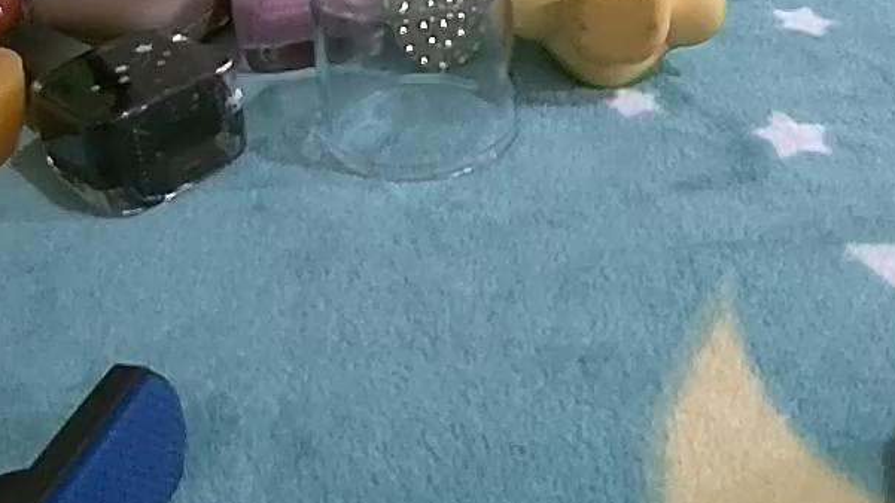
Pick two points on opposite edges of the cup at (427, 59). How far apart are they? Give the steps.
Actual span ≈ 4.5 cm
Edge pixels: (314, 65), (509, 55)
Span in the image = √((509 − 314)² + (65 − 55)²) = 195 px
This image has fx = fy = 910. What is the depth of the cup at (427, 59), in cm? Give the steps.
Depth = focal length × actual span / span in the image = 910 × 4.5 / 195 = 21.0 cm
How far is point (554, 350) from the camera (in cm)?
12.7
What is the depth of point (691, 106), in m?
0.188
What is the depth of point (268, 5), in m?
0.199
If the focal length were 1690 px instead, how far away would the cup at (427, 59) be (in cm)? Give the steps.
Depth = focal length × actual span / span in the image = 1690 × 4.5 / 195 = 39.0 cm
